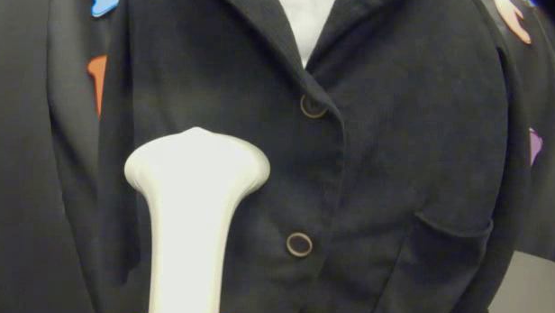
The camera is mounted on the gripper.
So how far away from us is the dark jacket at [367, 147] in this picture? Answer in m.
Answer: 0.21
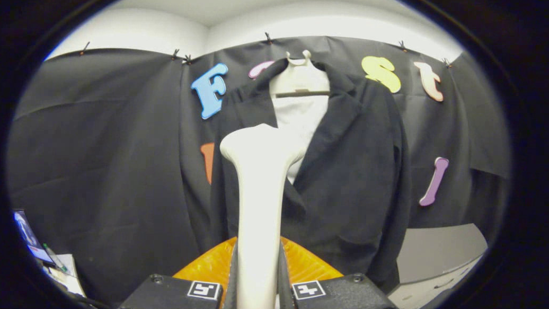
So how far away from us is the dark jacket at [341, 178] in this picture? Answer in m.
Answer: 0.29
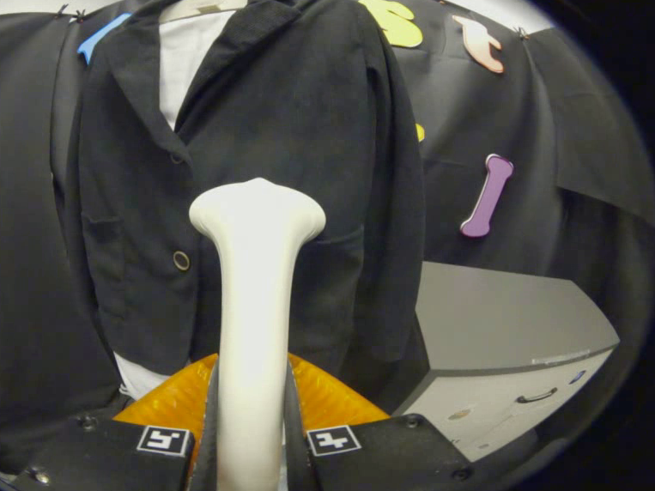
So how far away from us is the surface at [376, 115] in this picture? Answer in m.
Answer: 0.26
